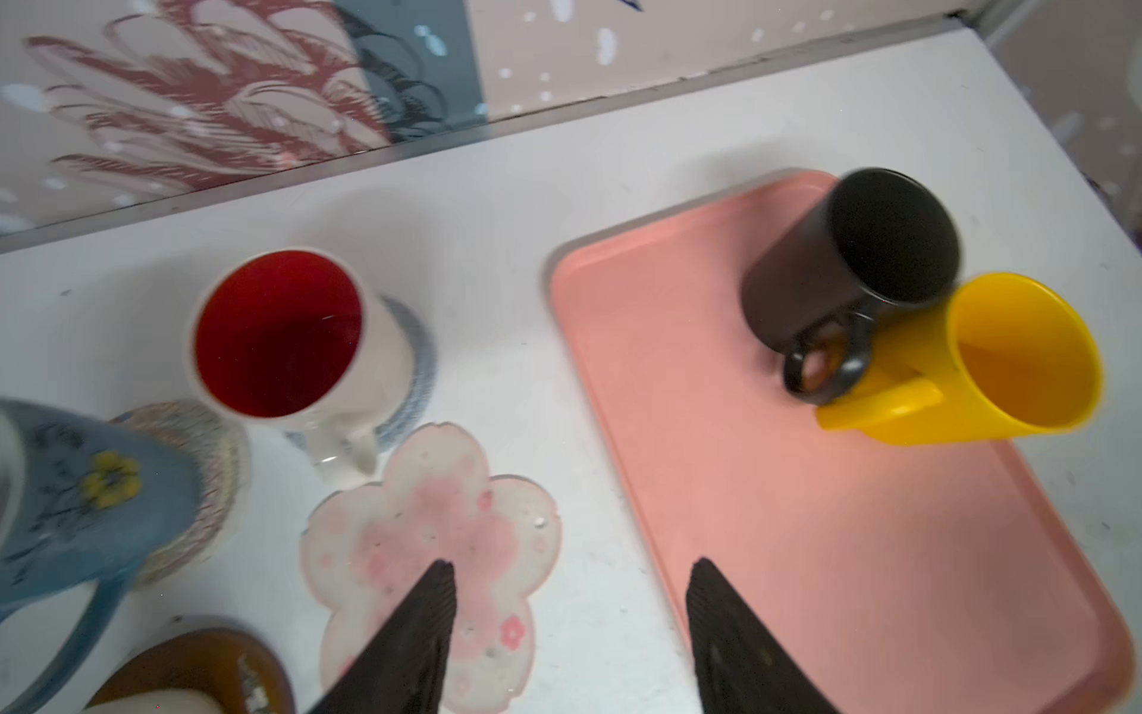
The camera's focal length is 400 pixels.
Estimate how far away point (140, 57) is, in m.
0.248
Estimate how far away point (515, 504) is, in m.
0.259
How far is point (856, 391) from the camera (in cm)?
25.2
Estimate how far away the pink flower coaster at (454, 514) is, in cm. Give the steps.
Real size ≈ 14.7 cm
Opposite edges: (301, 539), (539, 585)
Size in pixels = √((539 − 301)² + (585 − 539)²) = 242 px
Depth = focal length × real size / size in pixels = 400 × 14.7 / 242 = 24.3 cm
